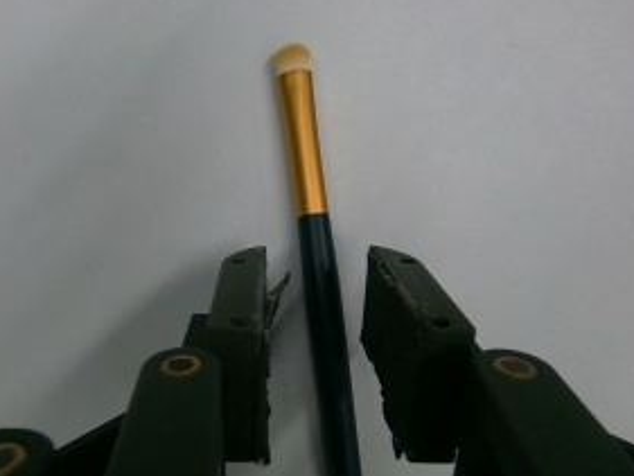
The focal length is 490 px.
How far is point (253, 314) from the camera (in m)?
0.075
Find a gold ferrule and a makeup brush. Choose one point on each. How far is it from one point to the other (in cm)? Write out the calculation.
Gold ferrule: pixel (296, 93), depth ≈ 11.7 cm
Makeup brush: pixel (294, 59), depth ≈ 12.0 cm
Gap in the image plane ≈ 0.9 cm
Depth gap = 12.0 - 11.7 = 0.3 cm
Straight-line distance = √(gap in the image plane² + depth gap²) = √(0.9² + 0.3²) = 0.9 cm
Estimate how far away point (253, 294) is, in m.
0.081
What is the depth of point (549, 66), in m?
0.134
